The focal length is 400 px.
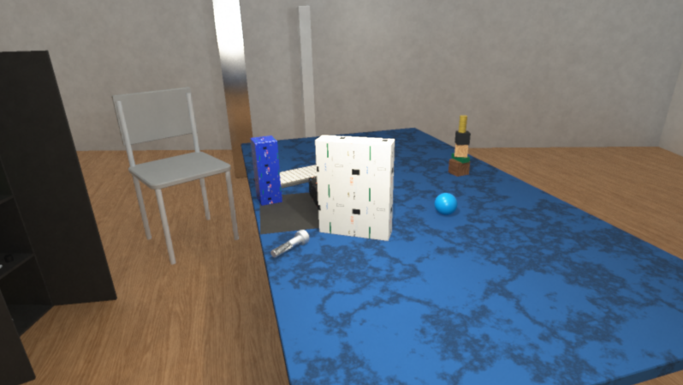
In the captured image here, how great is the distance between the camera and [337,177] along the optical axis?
3.447ft

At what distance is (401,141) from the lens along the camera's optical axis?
199.3 cm

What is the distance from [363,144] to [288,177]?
574 mm

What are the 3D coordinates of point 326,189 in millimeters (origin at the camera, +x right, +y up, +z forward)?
(-40, 10, 1074)

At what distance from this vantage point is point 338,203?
1079 mm

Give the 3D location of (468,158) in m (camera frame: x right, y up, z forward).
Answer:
(0.472, 0.128, 1.498)

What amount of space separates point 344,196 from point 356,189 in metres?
0.04

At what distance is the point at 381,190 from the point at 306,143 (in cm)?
103.9

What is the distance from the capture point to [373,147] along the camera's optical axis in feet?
3.25

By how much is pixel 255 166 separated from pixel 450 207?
2.028 ft

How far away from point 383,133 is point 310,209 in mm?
1015

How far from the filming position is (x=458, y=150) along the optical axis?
1.50 m

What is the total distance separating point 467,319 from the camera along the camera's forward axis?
0.79 metres

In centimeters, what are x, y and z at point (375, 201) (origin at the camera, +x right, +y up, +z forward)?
(8.8, -2.2, 104.5)

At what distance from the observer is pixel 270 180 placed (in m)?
1.29

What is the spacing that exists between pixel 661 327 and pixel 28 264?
2.20 m

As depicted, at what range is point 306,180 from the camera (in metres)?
1.49

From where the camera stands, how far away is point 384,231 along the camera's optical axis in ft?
3.51
